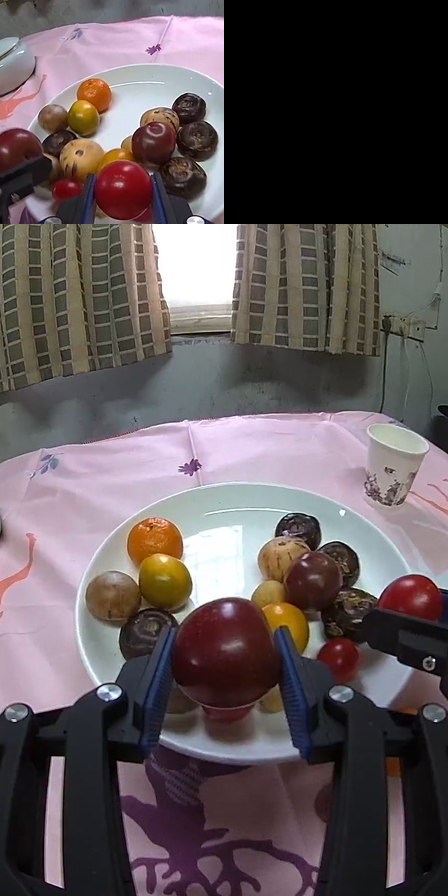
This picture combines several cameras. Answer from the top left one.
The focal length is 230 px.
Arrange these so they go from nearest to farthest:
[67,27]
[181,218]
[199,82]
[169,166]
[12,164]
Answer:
[181,218], [12,164], [169,166], [199,82], [67,27]

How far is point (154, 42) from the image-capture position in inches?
16.05

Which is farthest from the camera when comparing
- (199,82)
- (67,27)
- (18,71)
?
(67,27)

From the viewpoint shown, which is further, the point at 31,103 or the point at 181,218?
the point at 31,103

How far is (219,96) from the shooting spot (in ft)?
0.803

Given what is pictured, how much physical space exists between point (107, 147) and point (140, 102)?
78mm

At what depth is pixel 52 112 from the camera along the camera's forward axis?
0.885 ft

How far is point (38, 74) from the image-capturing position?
1.420ft

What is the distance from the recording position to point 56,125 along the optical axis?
0.267 m

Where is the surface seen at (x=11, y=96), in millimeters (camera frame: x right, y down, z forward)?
(-195, -32, 410)

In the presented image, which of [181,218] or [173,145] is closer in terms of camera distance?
[181,218]

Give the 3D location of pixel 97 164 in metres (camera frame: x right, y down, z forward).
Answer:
(-0.014, 0.050, 0.213)

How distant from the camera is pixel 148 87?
1.011ft

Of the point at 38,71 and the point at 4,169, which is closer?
the point at 4,169

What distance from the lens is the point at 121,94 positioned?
31.6 centimetres

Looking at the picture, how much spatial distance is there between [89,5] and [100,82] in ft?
2.675

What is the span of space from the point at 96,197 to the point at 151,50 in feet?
1.088

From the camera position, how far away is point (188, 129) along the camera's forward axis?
0.724 feet

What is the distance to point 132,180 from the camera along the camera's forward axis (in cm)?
10.4

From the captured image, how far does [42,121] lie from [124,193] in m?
0.194

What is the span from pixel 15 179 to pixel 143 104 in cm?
20.7

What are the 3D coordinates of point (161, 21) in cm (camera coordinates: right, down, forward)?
(10.7, -20.1, 46.7)

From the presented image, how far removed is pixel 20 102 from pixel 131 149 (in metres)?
0.257
